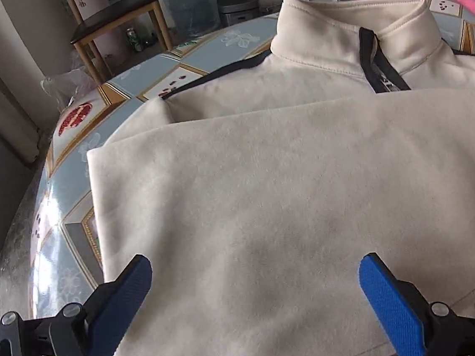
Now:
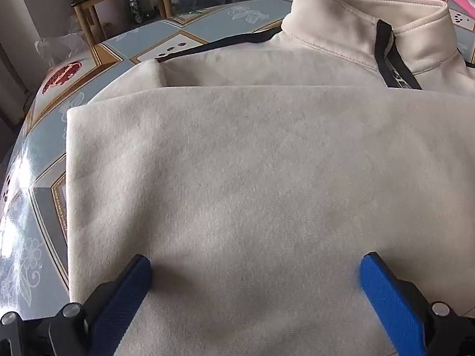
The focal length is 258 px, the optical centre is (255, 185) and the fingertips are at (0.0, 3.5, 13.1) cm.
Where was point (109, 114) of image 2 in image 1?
[126, 153]
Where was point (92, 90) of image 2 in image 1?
[107, 130]
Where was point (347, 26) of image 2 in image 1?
[330, 39]
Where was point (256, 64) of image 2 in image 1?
[251, 90]
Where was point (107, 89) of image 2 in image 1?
[121, 129]
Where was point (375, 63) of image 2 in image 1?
[362, 71]
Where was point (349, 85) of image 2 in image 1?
[338, 98]
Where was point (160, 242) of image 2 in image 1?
[183, 258]
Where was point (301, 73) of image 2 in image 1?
[294, 92]
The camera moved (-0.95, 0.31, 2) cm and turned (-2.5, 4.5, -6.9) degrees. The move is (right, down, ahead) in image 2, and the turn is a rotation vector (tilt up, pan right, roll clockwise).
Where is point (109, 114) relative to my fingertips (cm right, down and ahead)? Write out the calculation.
Match in image 1: (126, 153)
Lens distortion: too large to triangulate
Depth ≈ 14.8 cm
Right of the camera ≈ -9.7 cm
Down from the camera ≈ -4.8 cm
Offset = (right, down, depth) - fingertips = (-9.7, -4.8, 14.8) - (0.0, 3.5, 13.1) = (-9.7, -8.3, 1.7) cm
Is that point where the fingertips would close? no
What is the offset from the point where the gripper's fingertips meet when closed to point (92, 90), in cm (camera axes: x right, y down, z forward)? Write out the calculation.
Match in image 1: (107, 130)
Lens distortion: too large to triangulate
Depth ≈ 19.4 cm
Right of the camera ≈ -15.2 cm
Down from the camera ≈ -8.9 cm
Offset = (right, down, depth) - fingertips = (-15.2, -8.9, 19.4) - (0.0, 3.5, 13.1) = (-15.2, -12.4, 6.3) cm
Is that point where the fingertips would close? no
